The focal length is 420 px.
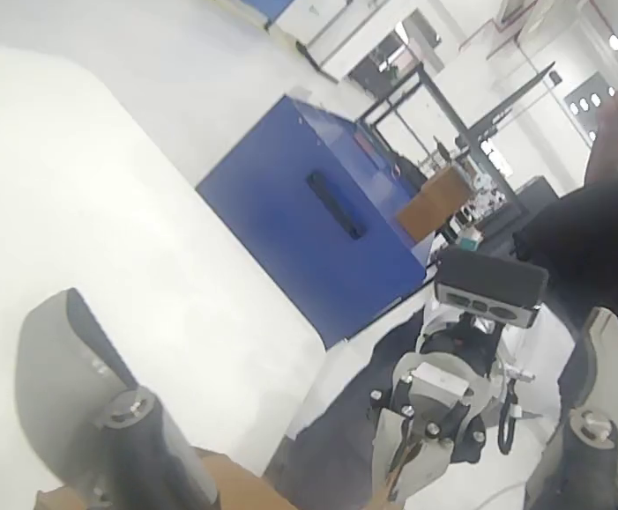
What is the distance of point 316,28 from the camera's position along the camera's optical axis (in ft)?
20.10

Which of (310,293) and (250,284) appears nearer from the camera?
(250,284)

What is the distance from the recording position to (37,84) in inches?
23.53

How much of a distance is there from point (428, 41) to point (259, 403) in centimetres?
749.9

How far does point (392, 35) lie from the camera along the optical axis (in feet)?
21.77

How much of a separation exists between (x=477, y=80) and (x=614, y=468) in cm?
778.6

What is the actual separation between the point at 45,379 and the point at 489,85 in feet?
25.60

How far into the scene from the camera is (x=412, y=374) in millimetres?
298

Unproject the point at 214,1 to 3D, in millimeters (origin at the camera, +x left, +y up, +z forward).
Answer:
(967, 2621, 4692)

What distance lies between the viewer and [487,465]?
8.378 ft

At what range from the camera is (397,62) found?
677.3cm

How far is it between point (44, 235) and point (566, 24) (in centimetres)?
829.8

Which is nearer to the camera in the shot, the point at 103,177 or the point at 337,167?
the point at 103,177

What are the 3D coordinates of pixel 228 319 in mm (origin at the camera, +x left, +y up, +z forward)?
(105, -85, 571)

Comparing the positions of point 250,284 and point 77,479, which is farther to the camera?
point 250,284

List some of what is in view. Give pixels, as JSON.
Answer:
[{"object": "carton", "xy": [246, 506]}]

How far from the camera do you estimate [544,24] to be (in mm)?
6592

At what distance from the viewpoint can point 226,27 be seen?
177.97 inches
